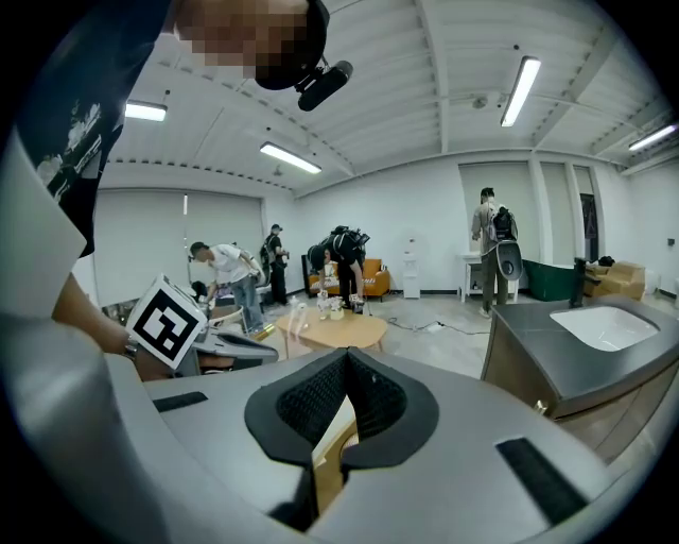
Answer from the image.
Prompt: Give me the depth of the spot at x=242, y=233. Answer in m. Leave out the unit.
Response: 3.03

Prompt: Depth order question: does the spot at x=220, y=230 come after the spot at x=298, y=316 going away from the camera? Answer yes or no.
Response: Yes.

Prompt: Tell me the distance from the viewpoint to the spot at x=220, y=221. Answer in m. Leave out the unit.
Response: 2.61

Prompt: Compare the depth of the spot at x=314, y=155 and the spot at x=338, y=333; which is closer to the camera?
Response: spot at x=338, y=333

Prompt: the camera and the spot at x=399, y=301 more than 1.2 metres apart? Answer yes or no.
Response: Yes.

